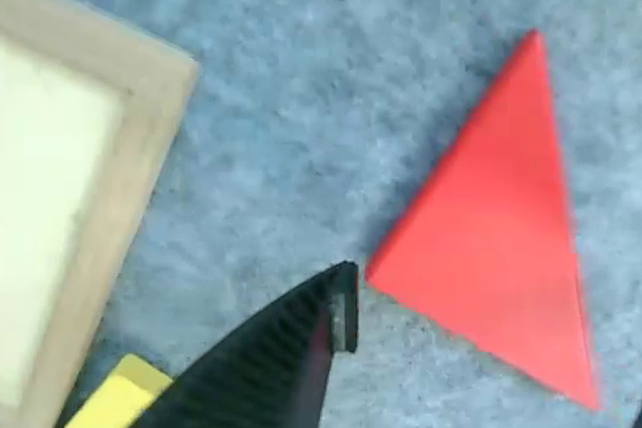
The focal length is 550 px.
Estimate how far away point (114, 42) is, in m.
0.110
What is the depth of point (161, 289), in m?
0.141
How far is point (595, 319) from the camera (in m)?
0.145
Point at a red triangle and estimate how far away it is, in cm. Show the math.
Location: (479, 257)
Edge pixels: (380, 249), (568, 220)
Span in pixels = sqrt((568 - 380)^2 + (249 - 220)^2) = 190 px
Physical span ≈ 4.5 cm
Depth = focal length * physical span / span in pixels = 550 * 4.5 / 190 = 13.0 cm
